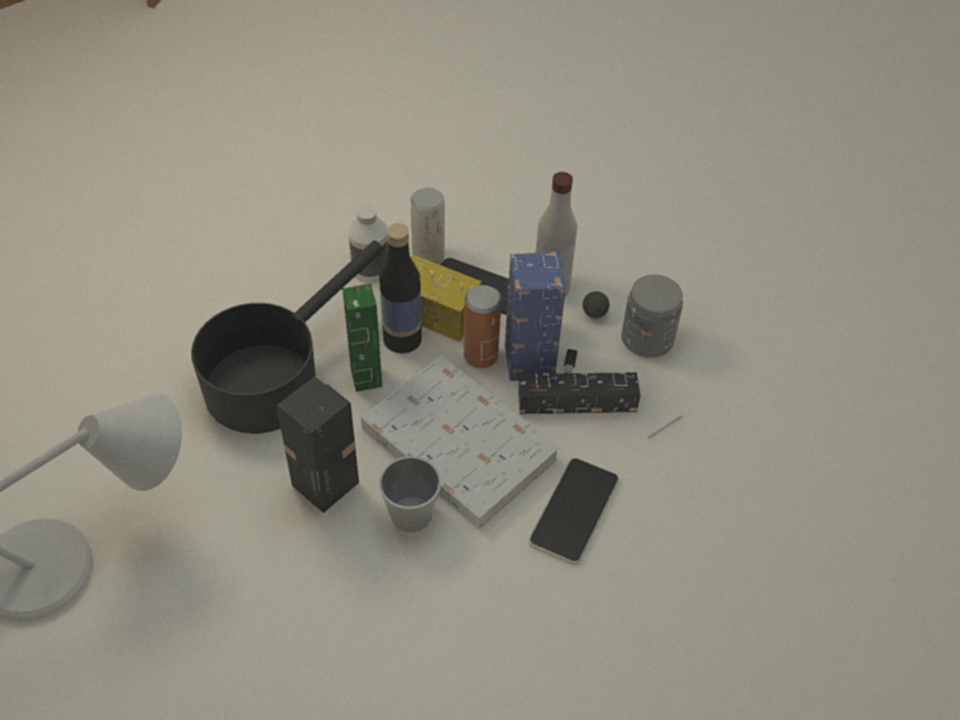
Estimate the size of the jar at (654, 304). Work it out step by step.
Real span ≈ 12.5 cm
Endpoints: (644, 356), (660, 275)
Span in the image = √((660 - 644)² + (356 - 275)²) = 83 px
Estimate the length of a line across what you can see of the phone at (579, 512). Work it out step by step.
Real span ≈ 7.5 cm
Endpoints: (549, 498), (598, 522)
Span in the image = √((598 - 549)² + (522 - 498)²) = 55 px
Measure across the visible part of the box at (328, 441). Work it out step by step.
Real span ≈ 9.2 cm
Endpoints: (285, 450), (354, 437)
Span in the image = √((354 - 285)² + (450 - 437)²) = 70 px
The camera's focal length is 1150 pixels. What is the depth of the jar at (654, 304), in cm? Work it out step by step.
Depth = focal length · real span / span in the image = 1150 · 12.5 / 83 = 173.2 cm
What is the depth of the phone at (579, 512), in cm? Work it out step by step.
Depth = focal length · real span / span in the image = 1150 · 7.5 / 55 = 156.8 cm
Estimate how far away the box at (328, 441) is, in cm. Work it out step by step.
Depth = focal length · real span / span in the image = 1150 · 9.2 / 70 = 151.1 cm
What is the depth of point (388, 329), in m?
1.701
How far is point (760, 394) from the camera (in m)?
1.702
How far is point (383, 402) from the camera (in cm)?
163.9
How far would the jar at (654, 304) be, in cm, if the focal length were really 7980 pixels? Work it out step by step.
Depth = focal length · real span / span in the image = 7980 · 12.5 / 83 = 1201.8 cm
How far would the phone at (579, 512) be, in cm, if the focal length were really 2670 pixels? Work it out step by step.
Depth = focal length · real span / span in the image = 2670 · 7.5 / 55 = 364.1 cm
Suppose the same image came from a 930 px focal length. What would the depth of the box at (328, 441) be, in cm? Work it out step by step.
Depth = focal length · real span / span in the image = 930 · 9.2 / 70 = 122.2 cm
